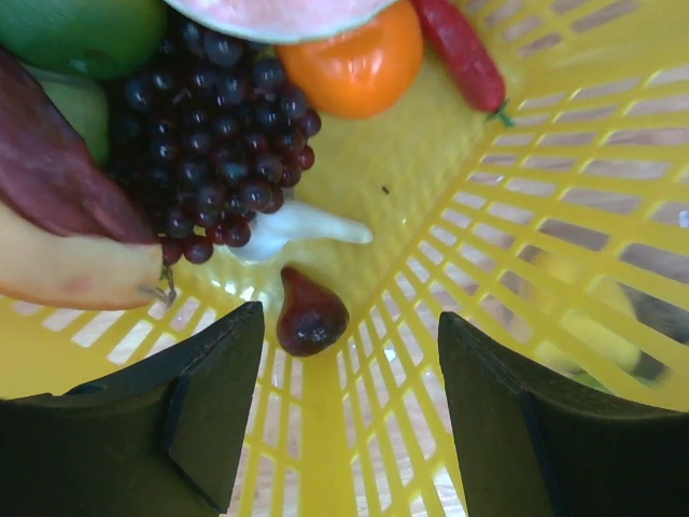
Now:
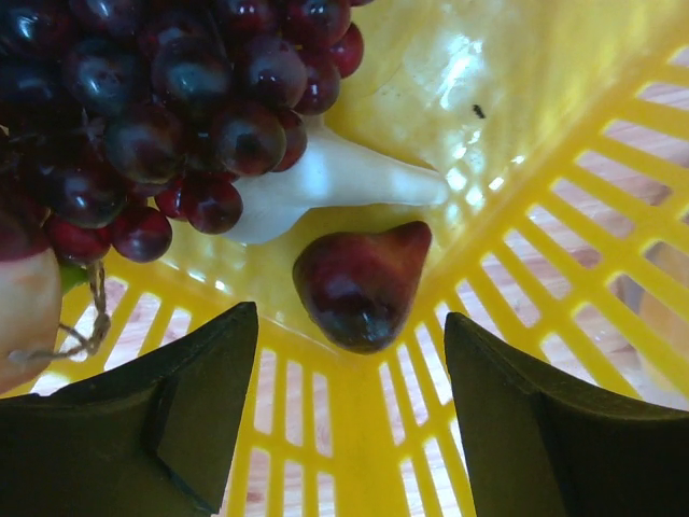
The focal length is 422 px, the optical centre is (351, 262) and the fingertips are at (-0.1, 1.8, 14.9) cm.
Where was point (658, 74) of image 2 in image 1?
[476, 168]
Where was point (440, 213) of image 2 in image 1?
[368, 249]
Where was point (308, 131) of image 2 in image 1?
[286, 197]
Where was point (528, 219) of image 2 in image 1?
[418, 249]
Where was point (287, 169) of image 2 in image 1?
[274, 213]
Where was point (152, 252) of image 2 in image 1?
[203, 257]
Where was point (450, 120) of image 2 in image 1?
[370, 194]
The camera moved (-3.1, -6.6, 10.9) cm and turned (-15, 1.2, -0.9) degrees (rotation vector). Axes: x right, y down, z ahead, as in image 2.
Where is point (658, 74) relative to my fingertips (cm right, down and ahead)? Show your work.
In image 1: (476, 168)
Lens distortion: small
Without the rotation = (476, 168) rotated by (15, -1.2, 0.9) degrees = (481, 45)
Shift in x = 481 - 658 = -177 px
Pixels from centre = 481 - 351 = 130 px
Depth = (focal length * move right - pixels from centre * move ahead) / shift = (422 * (-3.1) - 130 * 10.9) / (-177) = (-1308.2 - 1417) / (-177) = -2725.2 / (-177) = 15.4 cm
Right of the camera ~ 11.4 cm
Down from the camera ~ -6.9 cm
Offset = (right, down, depth) - fingertips = (11.4, -6.9, 15.4) - (-0.1, 1.8, 14.9) = (11.5, -8.7, 0.5) cm
Between the fingers? no
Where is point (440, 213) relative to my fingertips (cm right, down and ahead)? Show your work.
In image 1: (368, 249)
Lens distortion: small
Without the rotation = (368, 249) rotated by (15, -1.2, 0.9) degrees = (361, 135)
Shift in x = 361 - 440 = -79 px
Pixels from centre = 361 - 351 = 10 px
Depth = (focal length * move right - pixels from centre * move ahead) / shift = (422 * (-3.1) - 10 * 10.9) / (-79) = (-1308.2 - 109) / (-79) = -1417.2 / (-79) = 17.9 cm
Right of the camera = (x - centre x) * depth / focal length = (440 - 351) * 17.9 / 422 = 3.8 cm
Down from the camera = (y - centre y) * depth / focal length = (213 - 262) * 17.9 / 422 = -2.1 cm
Offset = (right, down, depth) - fingertips = (3.8, -2.1, 17.9) - (-0.1, 1.8, 14.9) = (3.9, -3.9, 3.0) cm
Between the fingers? no
